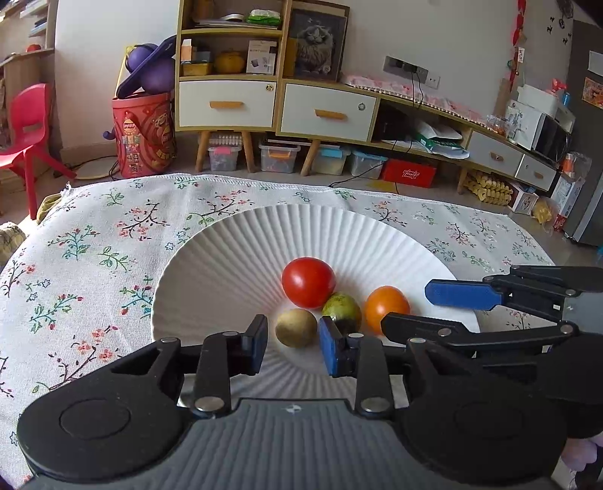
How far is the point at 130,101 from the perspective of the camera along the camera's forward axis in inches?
31.50

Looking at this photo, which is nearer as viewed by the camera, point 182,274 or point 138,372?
point 138,372

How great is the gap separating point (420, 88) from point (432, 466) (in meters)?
1.357

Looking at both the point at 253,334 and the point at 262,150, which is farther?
the point at 262,150

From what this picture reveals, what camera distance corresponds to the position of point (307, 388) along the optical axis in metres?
0.147

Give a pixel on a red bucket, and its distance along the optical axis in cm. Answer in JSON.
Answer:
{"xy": [146, 131], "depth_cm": 90.2}

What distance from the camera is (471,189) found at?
1333 millimetres

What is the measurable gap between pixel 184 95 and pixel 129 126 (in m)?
0.248

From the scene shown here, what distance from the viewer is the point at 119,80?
811 millimetres

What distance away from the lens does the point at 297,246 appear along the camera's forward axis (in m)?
0.227

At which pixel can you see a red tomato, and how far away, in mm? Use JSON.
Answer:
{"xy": [309, 283], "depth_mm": 183}

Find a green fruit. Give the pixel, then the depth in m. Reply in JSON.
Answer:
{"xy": [340, 306], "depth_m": 0.174}

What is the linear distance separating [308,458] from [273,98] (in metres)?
1.061

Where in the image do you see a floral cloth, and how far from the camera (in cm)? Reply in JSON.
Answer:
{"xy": [87, 240], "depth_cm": 21.7}

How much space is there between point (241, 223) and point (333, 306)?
98 mm

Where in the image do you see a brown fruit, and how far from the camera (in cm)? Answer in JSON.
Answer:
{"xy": [295, 327], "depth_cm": 16.4}

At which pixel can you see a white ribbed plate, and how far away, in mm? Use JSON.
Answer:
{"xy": [225, 264], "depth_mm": 194}

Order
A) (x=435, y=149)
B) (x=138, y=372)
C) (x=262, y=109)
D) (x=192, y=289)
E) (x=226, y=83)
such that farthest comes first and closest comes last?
(x=435, y=149)
(x=262, y=109)
(x=226, y=83)
(x=192, y=289)
(x=138, y=372)

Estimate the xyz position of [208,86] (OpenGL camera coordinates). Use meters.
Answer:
(-0.301, 0.612, -0.834)

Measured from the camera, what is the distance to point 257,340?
110 millimetres

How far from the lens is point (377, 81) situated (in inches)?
38.23

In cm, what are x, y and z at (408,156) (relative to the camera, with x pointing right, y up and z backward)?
(54.3, 47.9, -118.5)

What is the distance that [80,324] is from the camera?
0.157m
